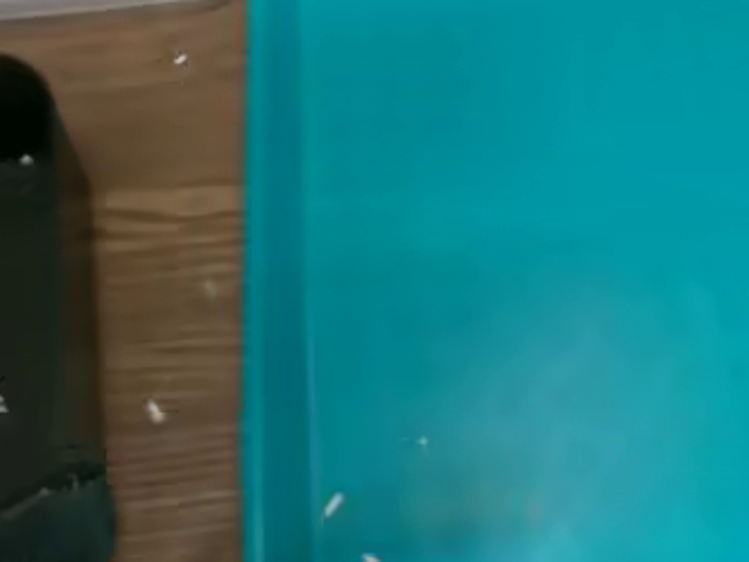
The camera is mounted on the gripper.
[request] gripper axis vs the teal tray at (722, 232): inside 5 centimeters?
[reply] Nope
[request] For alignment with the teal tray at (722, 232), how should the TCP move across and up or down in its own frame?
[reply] Go 3.2 inches right and 1.1 inches down.
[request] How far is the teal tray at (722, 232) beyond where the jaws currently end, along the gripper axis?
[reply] Something like 5.7 inches.
